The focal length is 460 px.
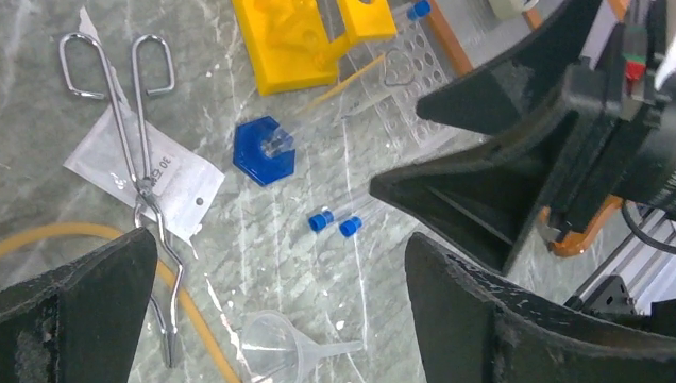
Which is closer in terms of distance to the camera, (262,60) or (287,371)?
(287,371)

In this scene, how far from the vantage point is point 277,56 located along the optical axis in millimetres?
376

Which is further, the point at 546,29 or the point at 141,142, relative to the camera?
the point at 141,142

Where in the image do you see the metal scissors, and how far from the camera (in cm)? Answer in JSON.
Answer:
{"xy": [145, 186], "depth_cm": 30.6}

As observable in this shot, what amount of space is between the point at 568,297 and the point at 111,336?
55.5cm

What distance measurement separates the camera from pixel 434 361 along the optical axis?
11.9 cm

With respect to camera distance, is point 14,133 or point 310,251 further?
point 310,251

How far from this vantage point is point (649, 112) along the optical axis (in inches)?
6.73

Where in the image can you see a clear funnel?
(279,353)

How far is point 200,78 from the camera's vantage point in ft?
1.142

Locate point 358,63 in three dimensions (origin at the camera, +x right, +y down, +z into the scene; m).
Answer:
(0.019, -0.123, 0.441)

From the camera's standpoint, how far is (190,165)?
0.328 meters

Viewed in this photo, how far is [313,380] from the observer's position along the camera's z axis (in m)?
0.355

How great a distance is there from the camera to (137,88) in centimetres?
31.6

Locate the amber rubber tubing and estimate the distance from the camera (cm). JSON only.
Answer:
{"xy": [61, 231], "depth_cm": 26.5}

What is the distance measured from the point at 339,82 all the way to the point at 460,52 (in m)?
0.152

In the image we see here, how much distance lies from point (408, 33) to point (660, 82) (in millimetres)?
325

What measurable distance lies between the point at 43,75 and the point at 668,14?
335mm

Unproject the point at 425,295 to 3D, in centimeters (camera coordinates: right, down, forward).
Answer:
(2.3, 2.8, 12.7)

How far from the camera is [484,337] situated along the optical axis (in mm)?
89
